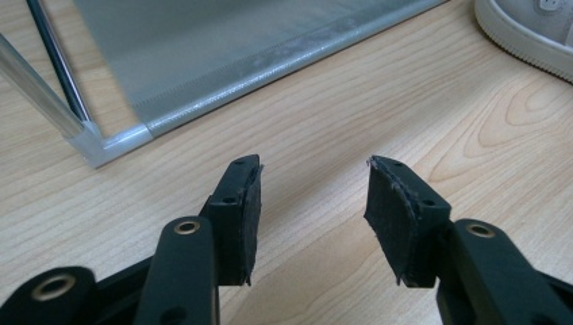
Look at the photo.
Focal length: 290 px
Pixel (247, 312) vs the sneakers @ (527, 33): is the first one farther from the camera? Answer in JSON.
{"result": false}
